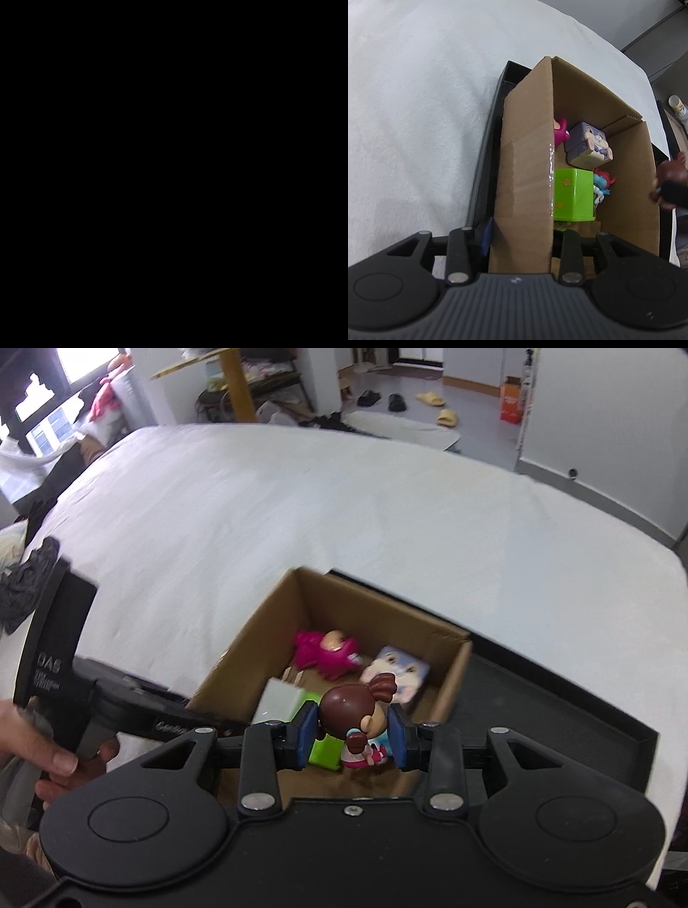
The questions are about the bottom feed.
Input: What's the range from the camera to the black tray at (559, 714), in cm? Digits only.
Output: 26.6
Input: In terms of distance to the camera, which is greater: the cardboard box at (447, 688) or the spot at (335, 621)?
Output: spot at (335, 621)
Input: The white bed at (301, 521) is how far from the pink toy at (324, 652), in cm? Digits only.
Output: 25.4
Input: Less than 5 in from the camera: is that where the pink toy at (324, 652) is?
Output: nope
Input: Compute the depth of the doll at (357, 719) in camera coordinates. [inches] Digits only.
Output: 5.0
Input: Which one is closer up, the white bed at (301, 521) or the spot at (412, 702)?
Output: spot at (412, 702)
